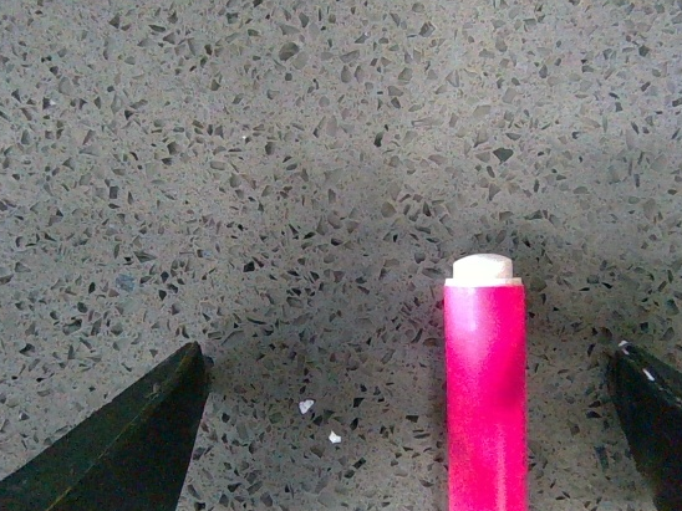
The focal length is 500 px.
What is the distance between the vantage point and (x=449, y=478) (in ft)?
0.317

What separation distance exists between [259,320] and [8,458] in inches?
2.47

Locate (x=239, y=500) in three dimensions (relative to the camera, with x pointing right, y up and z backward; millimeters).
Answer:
(-21, -52, -105)

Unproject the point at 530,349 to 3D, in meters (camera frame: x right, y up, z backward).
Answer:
(0.040, -0.020, -0.102)

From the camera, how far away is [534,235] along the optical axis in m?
0.103

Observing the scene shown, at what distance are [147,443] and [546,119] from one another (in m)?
0.098

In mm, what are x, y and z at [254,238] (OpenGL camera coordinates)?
(-18, 4, -107)

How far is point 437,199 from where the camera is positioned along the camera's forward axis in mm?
105

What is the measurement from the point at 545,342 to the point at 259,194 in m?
0.068

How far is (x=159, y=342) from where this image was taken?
108 mm

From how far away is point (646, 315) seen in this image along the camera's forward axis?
0.329ft

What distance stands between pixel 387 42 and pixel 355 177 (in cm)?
3.0

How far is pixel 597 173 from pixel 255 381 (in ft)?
0.278

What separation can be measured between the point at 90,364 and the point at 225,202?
4.6cm

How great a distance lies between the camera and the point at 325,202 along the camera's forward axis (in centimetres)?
10.6

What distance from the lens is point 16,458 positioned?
0.109 meters

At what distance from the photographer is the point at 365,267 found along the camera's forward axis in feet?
0.345

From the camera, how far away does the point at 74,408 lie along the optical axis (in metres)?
0.109
